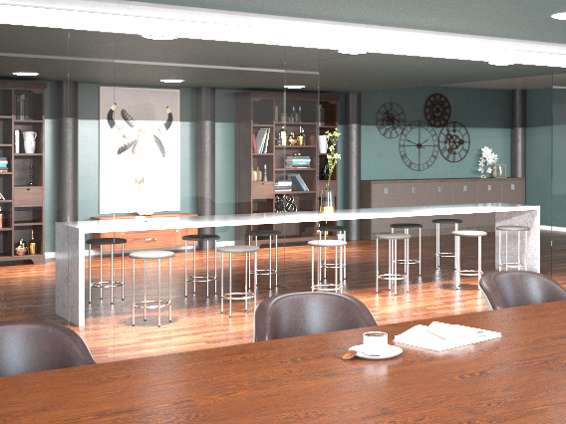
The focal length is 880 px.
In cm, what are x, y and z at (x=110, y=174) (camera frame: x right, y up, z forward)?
(-91, 20, 476)

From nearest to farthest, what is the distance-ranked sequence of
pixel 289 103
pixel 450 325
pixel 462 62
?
pixel 450 325
pixel 289 103
pixel 462 62

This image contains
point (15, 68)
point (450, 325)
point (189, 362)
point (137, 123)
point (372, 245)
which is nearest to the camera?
point (189, 362)

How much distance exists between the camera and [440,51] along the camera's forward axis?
5773 millimetres

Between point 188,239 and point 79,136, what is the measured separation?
0.83 meters

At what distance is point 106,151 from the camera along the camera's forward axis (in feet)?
15.6

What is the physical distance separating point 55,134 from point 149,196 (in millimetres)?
599

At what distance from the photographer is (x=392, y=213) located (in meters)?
7.76

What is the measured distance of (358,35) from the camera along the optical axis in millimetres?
5394

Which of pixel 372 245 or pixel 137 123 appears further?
pixel 372 245

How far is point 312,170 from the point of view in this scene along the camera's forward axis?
17.6 ft

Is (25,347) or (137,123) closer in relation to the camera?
(25,347)

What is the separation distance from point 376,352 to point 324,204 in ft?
17.8

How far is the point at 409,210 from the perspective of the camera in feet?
26.5

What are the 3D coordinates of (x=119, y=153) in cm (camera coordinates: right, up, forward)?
(-86, 31, 478)

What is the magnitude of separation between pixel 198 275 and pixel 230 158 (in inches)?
26.8

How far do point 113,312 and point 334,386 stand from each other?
291 centimetres

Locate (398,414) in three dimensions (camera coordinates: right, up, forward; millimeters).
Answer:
(243, -425, 1872)

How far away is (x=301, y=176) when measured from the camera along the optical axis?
5343 millimetres

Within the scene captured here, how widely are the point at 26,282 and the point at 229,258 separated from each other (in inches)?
44.1

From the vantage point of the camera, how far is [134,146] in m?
4.82

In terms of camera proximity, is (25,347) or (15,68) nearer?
(25,347)

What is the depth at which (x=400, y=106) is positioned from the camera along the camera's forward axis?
12.8 metres
